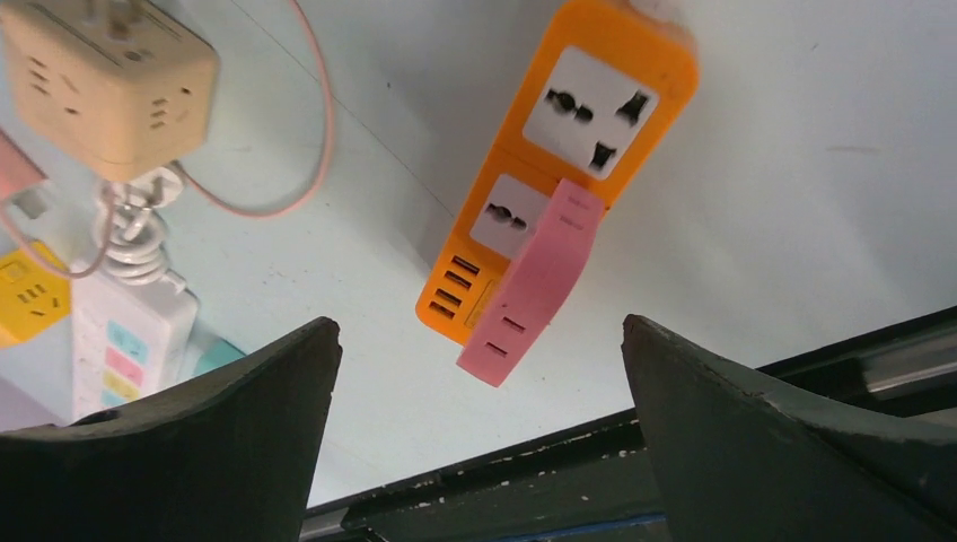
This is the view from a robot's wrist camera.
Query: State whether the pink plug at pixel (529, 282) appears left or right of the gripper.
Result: Right.
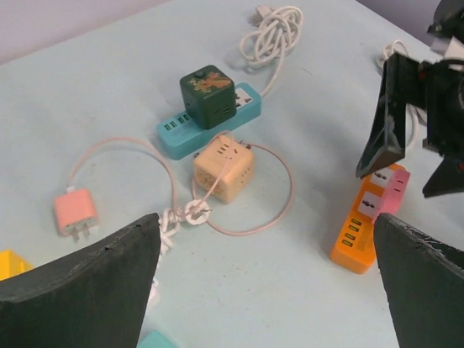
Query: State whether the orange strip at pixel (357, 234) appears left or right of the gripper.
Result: Right.
